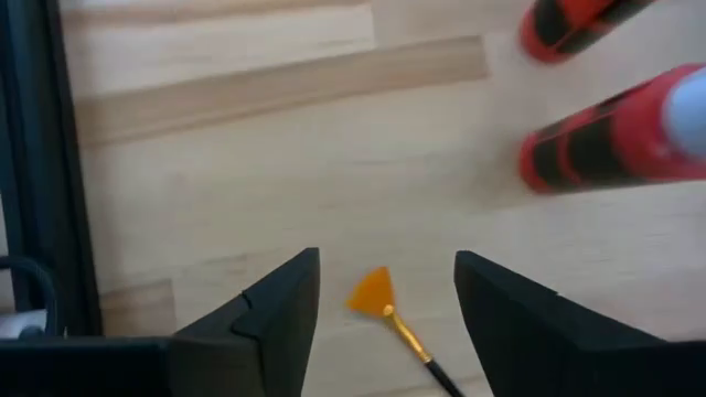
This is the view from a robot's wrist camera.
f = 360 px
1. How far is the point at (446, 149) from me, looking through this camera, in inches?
I'd say 6.9 inches.
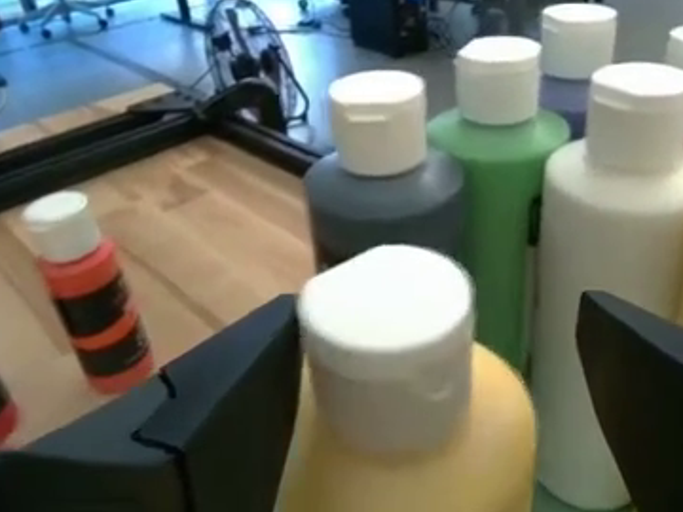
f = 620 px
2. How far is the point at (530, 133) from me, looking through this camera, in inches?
I'd say 7.6 inches.
